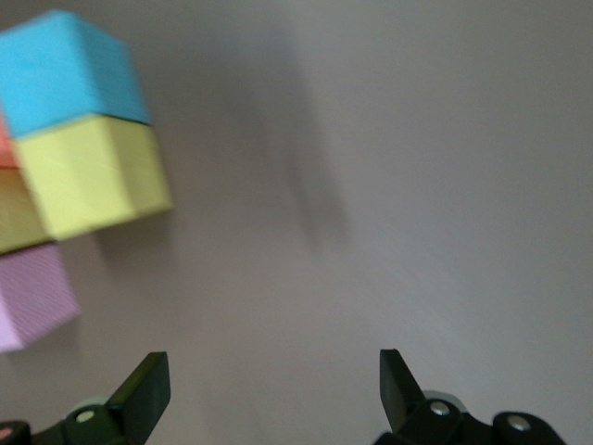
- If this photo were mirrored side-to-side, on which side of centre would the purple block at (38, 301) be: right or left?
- right
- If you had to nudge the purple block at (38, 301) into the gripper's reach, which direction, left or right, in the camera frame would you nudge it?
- right
